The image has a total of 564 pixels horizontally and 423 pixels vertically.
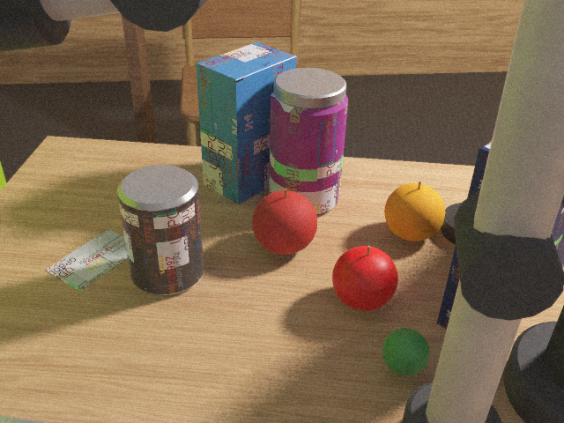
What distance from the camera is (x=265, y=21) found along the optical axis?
216.3cm

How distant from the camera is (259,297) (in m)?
0.601

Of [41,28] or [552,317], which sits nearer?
[41,28]

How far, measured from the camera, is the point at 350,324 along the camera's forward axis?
1.882 ft

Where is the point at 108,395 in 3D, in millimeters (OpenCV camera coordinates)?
(-143, 152, 503)

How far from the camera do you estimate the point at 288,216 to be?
2.020 feet

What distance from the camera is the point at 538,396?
46.9 centimetres

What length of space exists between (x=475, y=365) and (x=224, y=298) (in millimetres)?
277

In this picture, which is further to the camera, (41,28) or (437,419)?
(437,419)

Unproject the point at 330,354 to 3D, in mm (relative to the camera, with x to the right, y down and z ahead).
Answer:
(44, 128, 543)

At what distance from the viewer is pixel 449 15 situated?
320.2cm

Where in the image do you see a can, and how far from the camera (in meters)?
(162, 228), 0.548 meters

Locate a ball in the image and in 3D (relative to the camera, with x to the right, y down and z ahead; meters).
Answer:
(405, 352), at (0.102, 0.116, 0.503)

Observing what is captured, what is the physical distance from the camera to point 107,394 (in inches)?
19.82

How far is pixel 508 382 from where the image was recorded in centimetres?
50.3

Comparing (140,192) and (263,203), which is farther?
(263,203)

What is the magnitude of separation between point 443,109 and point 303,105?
8.336 ft

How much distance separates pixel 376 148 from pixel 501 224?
7.848 ft

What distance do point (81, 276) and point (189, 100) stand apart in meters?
1.436
